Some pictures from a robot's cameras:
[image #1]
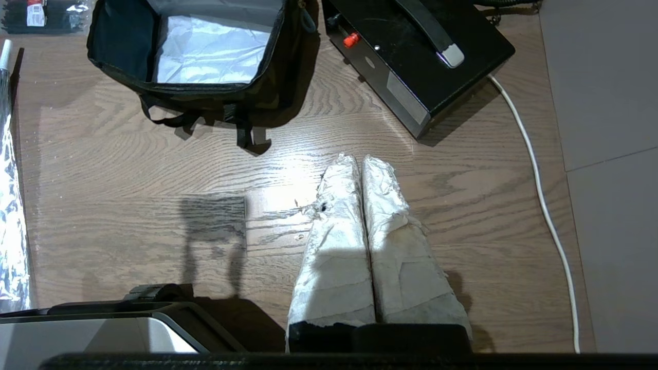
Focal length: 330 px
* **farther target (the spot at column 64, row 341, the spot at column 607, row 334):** the spot at column 607, row 334
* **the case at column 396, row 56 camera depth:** 501 mm
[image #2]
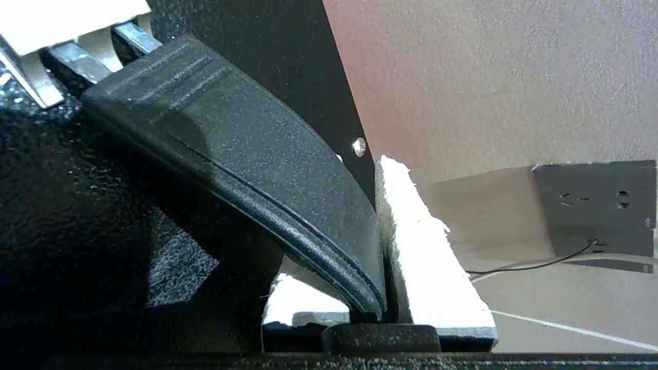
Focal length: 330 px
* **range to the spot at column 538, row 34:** 243 mm
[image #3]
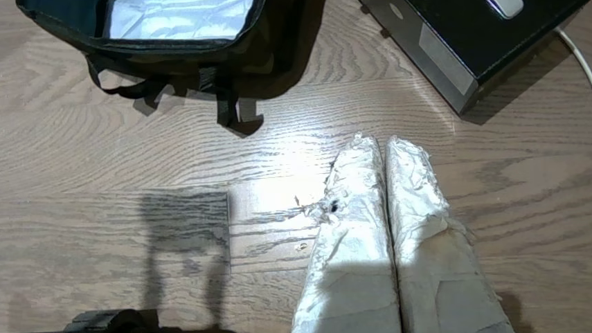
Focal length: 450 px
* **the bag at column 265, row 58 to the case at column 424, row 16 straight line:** 212 mm
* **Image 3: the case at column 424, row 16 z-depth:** 494 mm
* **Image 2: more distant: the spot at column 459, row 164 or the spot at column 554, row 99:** the spot at column 459, row 164
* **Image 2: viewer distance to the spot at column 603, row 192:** 320 mm
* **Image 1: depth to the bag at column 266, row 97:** 567 mm
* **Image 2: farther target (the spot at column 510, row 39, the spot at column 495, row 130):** the spot at column 495, row 130
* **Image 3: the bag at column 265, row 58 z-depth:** 595 mm
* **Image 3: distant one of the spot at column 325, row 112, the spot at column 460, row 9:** the spot at column 325, row 112
